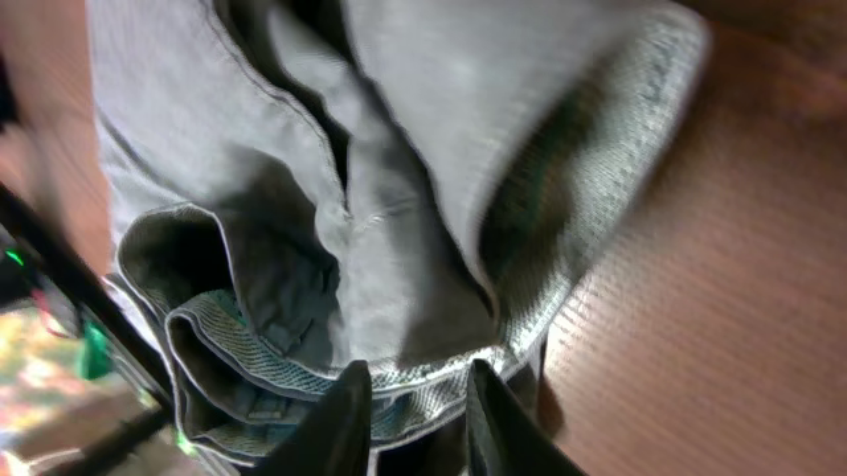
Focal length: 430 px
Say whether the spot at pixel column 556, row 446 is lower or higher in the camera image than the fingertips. Lower.
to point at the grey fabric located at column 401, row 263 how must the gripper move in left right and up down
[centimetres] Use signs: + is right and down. -0.5, -1.6
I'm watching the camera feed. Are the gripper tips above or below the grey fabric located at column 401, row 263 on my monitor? Below.
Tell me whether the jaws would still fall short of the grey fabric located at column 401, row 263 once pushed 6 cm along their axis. No.
